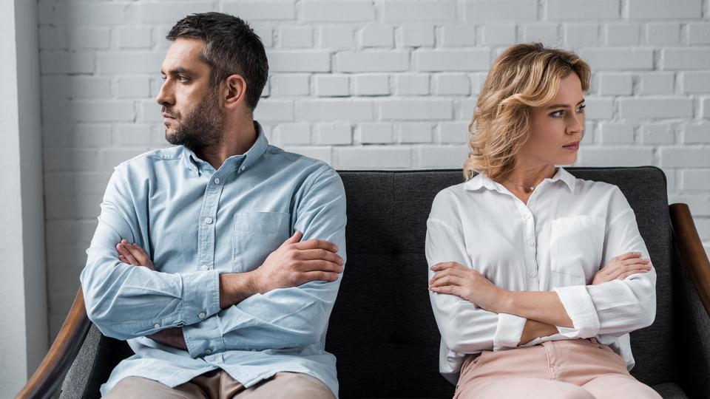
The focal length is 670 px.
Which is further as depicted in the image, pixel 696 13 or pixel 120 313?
pixel 696 13

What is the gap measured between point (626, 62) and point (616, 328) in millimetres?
1172

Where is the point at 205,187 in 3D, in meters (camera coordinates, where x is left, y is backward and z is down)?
(0.39, -1.74, -0.03)

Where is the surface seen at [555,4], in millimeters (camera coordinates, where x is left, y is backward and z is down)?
(-706, -2355, -690)

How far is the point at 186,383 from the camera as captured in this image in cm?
152

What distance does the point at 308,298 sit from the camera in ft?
5.09

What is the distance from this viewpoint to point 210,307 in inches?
61.2

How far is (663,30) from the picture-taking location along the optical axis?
2361 millimetres

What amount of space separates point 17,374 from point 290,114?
1305 millimetres

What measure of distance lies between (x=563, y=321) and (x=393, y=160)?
1.00m

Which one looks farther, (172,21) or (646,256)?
(172,21)

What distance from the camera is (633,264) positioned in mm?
1629

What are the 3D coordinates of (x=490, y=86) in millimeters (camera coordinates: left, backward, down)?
(-378, -1859, -316)

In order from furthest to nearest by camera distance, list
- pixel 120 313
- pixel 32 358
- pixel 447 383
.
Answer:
pixel 32 358, pixel 447 383, pixel 120 313

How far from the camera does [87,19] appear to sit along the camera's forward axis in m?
2.37

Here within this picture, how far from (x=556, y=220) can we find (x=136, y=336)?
1092 mm

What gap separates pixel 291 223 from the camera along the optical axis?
5.69 ft

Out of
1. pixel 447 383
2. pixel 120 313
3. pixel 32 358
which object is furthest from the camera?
pixel 32 358

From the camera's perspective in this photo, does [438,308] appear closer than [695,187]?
Yes

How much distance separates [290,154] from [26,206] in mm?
1049

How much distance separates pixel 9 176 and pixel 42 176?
147 millimetres

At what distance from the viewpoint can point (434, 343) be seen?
192 centimetres

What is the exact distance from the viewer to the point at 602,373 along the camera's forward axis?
1558 mm
